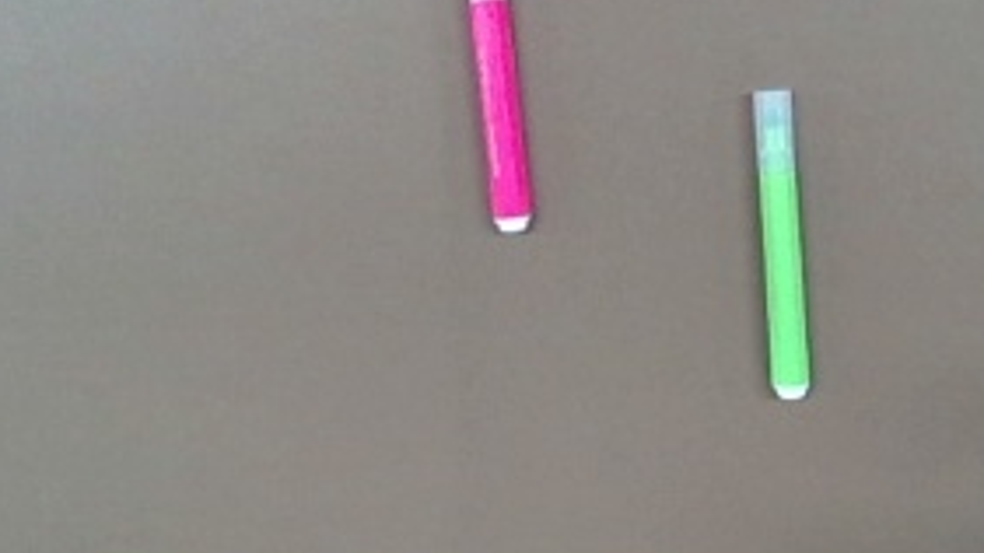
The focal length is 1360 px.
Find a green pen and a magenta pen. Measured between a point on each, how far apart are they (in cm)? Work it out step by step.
Green pen: at (786, 246), depth ≈ 57.7 cm
Magenta pen: at (502, 78), depth ≈ 57.5 cm
Difference across the image ≈ 14.0 cm
Depth difference = 57.7 - 57.5 = 0.2 cm
Straight-line distance = √(difference across the image² + depth difference²) = √(14.0² + 0.2²) = 14.0 cm
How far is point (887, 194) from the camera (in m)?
0.579
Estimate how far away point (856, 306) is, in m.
0.586
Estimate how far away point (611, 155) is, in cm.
58.2
